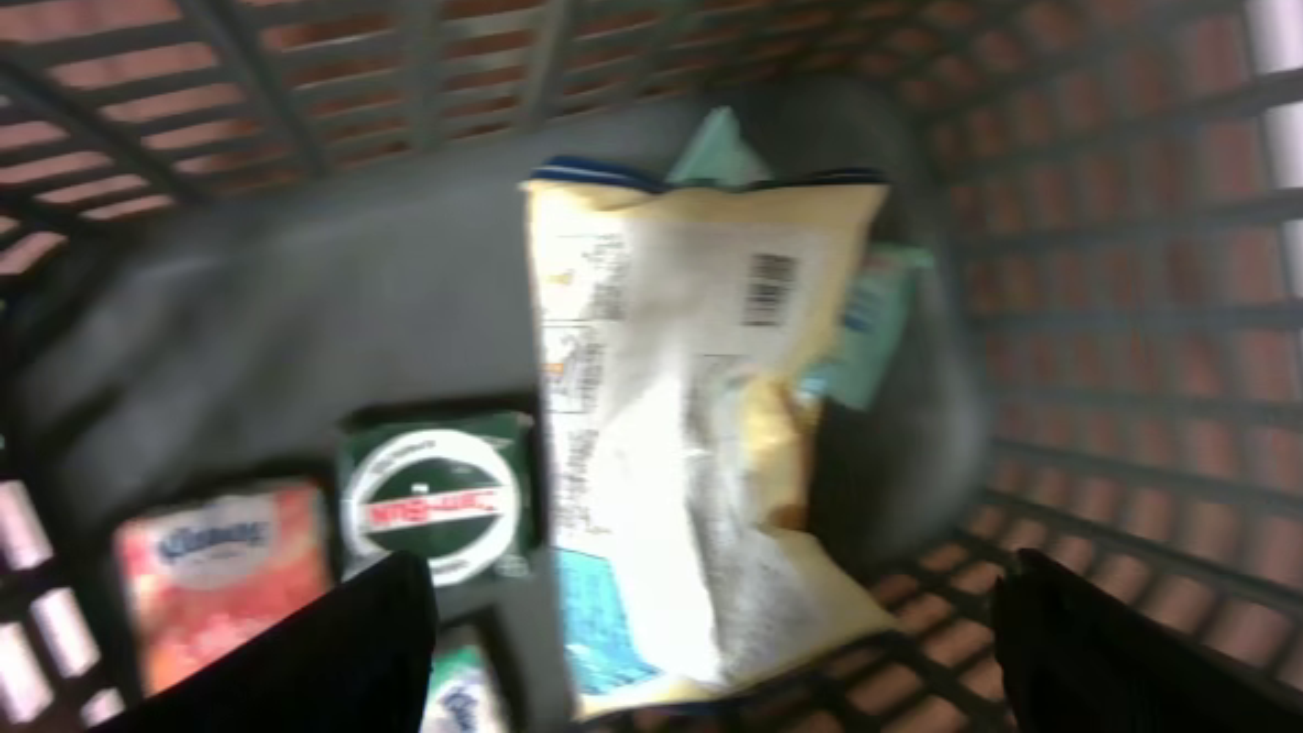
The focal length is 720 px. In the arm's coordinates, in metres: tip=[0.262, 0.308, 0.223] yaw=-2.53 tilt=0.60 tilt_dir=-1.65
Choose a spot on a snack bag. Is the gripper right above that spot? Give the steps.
Snack bag: pixel (685, 425)
Spot straight below the gripper: (508, 426)
Gap right in the picture: about 0.062 m
Gap up in the picture: about 0.001 m
Picture right, in the arm's axes = (cos(yaw), sin(yaw)) = (cos(-2.53), sin(-2.53)) = (-0.819, -0.574)
Picture up, in the arm's axes = (-sin(yaw), cos(yaw)) = (0.574, -0.819)
Move = gap right * picture right + gap up * picture up = 0.062 * (-0.819, -0.574) + 0.001 * (0.574, -0.819) = (-0.050, -0.036) m
Target = tip + move = (0.262, 0.308) + (-0.050, -0.036) = (0.212, 0.272) m
Length of the move = sqrt((-0.050)^2 + (-0.036)^2) = 0.062 m
Lined up (within 0.02 m)? 0.062 >= 0.02, so no
